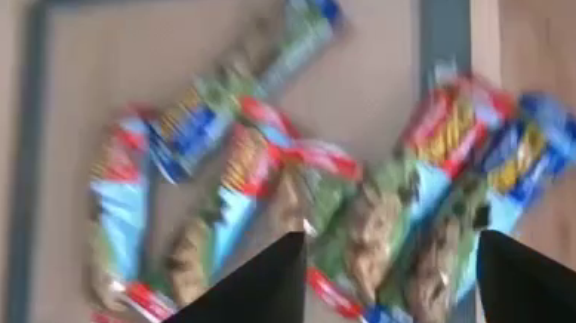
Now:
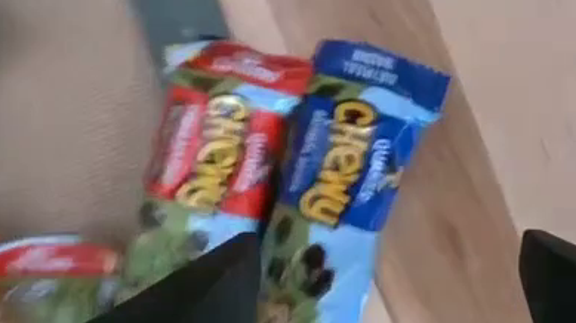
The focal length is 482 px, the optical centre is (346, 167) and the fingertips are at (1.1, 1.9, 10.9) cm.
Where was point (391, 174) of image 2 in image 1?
[544, 180]
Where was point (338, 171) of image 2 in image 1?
[515, 165]
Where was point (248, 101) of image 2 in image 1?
[474, 111]
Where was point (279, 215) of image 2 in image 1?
[472, 177]
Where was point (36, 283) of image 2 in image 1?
[316, 169]
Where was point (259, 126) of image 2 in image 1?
[477, 127]
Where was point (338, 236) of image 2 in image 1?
[502, 202]
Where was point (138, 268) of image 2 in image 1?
[383, 180]
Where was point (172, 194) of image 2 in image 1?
[416, 146]
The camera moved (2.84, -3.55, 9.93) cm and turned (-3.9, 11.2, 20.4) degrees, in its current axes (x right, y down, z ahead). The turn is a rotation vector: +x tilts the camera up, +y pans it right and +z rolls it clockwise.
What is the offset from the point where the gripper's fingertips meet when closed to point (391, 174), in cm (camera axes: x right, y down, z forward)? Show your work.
Match in image 1: (544, 180)
Lens distortion: small
Corrected for the turn = (544, 180) rotated by (3.9, -11.2, -20.4) degrees = (430, 98)
Disparity in y = 98 - 174 = -76 px
Pixels from centre = 98 - 167 = -69 px
Depth = (focal length × move down - pixels from centre × move ahead) / disparity = (482 × (-3.55) - (-69) × 9.93) / (-76) = (-1711.1 - (-685.17)) / (-76) = -1025.93 / (-76) = 13.5 cm
Right of the camera = (x - centre x) × depth / focal length = (391 - 346) × 13.5 / 482 = 1.3 cm
Down from the camera = (y - centre y) × depth / focal length = (174 - 167) × 13.5 / 482 = 0.2 cm
Offset = (right, down, depth) - fingertips = (1.3, 0.2, 13.5) - (1.1, 1.9, 10.9) = (0.2, -1.7, 2.6) cm
Would closing now pinch that exact spot? no
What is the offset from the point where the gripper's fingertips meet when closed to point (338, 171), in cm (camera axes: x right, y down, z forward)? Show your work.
Match in image 1: (515, 165)
Lens distortion: small
Corrected for the turn = (515, 165) rotated by (3.9, -11.2, -20.4) degrees = (401, 93)
Disparity in y = 93 - 171 = -78 px
Pixels from centre = 93 - 167 = -74 px
Depth = (focal length × move down - pixels from centre × move ahead) / disparity = (482 × (-3.55) - (-74) × 9.93) / (-78) = (-1711.1 - (-734.82)) / (-78) = -976.28 / (-78) = 12.5 cm
Right of the camera = (x - centre x) × depth / focal length = (338 - 346) × 12.5 / 482 = -0.2 cm
Down from the camera = (y - centre y) × depth / focal length = (171 - 167) × 12.5 / 482 = 0.1 cm
Offset = (right, down, depth) - fingertips = (-0.2, 0.1, 12.5) - (1.1, 1.9, 10.9) = (-1.3, -1.8, 1.6) cm
Would closing now pinch that exact spot? no
